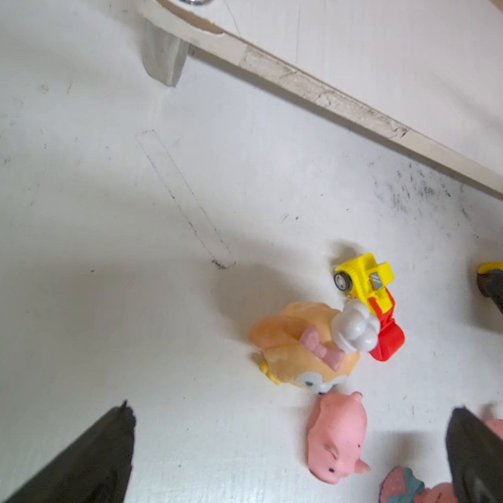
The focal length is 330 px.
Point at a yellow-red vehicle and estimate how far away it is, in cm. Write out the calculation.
Pixel: (362, 276)
Opposite edges: (354, 258), (399, 348)
Span in the image = √((399 - 354)² + (348 - 258)²) = 101 px
Physical span ≈ 6.9 cm
Depth = focal length · physical span / span in the image = 330 · 6.9 / 101 = 22.5 cm
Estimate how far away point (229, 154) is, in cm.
21.8
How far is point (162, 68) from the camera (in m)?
0.193
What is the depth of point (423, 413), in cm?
25.3
